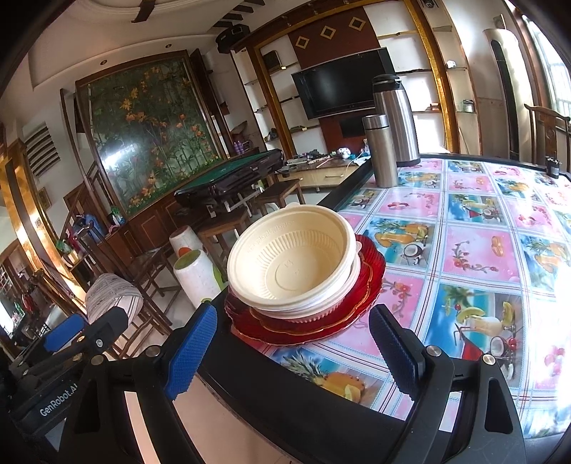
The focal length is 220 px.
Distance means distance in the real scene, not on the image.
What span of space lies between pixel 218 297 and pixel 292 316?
0.189m

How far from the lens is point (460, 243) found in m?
0.273

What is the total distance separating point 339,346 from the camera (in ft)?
0.714

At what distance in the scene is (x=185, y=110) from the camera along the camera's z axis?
257.3 centimetres

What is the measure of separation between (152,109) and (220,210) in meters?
1.981

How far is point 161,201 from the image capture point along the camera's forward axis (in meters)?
2.478

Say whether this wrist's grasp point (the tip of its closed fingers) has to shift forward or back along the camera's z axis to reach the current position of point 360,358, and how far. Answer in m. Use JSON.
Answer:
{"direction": "forward", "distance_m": 0.067}

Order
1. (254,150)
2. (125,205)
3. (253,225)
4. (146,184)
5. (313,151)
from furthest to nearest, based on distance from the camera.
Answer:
(254,150) → (313,151) → (146,184) → (125,205) → (253,225)

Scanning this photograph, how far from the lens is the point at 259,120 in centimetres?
290.1

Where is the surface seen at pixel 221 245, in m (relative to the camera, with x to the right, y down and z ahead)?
(-0.605, -0.005, 1.822)

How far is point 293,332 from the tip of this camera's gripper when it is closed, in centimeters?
10.3

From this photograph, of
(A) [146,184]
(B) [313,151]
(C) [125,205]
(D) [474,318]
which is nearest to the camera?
(D) [474,318]

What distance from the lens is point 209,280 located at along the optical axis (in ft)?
4.714

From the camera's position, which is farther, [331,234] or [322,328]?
[331,234]

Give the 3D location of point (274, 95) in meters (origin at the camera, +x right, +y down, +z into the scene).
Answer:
(-0.246, -2.132, 2.583)

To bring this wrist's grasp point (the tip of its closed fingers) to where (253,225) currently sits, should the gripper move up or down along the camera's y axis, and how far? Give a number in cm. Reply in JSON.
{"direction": "up", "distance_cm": 6.3}

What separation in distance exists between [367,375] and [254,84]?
3505 mm

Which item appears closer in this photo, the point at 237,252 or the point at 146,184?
the point at 237,252

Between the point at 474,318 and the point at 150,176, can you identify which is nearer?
the point at 474,318

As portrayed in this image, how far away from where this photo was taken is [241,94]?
9.318 ft

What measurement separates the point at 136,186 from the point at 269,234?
2893mm

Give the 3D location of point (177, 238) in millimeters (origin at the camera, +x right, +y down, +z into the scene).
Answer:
(-1143, -74, 1995)

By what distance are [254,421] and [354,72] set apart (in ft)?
9.008

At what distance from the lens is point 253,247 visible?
286mm

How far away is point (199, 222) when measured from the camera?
2446mm

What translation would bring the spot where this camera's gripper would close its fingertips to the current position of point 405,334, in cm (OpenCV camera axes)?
(4.9, 0.3, -4.8)

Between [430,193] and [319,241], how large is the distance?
34.0 centimetres
